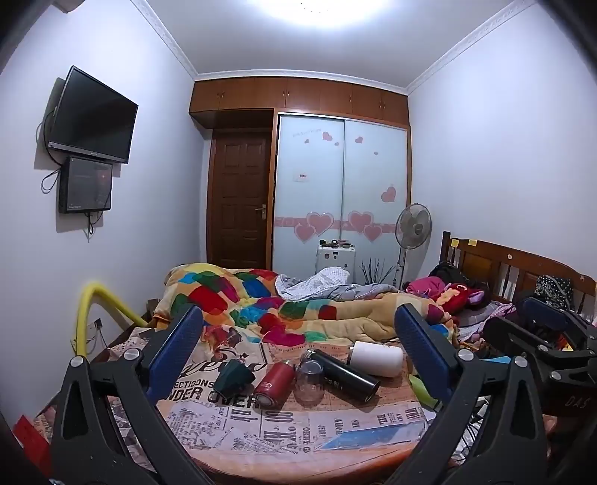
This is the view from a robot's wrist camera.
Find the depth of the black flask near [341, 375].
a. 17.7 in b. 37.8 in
a

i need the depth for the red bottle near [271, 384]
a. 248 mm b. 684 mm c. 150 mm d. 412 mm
d

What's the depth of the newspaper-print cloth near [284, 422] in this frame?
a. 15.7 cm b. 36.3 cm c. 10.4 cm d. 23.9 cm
b

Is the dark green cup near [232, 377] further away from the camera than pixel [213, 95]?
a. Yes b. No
b

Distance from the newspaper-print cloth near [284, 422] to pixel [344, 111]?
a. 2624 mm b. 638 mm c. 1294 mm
a

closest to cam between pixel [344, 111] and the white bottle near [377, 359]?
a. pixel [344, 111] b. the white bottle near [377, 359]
b

